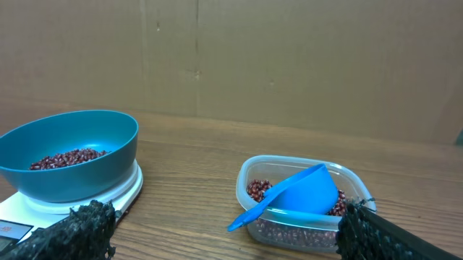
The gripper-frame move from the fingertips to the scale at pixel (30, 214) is 25.1 cm left, 14.7 cm down and 14.7 cm forward.
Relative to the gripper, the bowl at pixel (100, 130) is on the left.
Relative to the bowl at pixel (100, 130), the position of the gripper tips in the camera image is lower.
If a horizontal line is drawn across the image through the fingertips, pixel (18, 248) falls below it.
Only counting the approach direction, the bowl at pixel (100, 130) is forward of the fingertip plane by 28.4 cm.
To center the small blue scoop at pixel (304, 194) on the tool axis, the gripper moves 8.2 cm right and 10.3 cm down.
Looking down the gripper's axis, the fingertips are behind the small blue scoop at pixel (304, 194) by 13.4 cm.
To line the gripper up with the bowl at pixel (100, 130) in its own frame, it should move 22.0 cm left and 9.5 cm down.
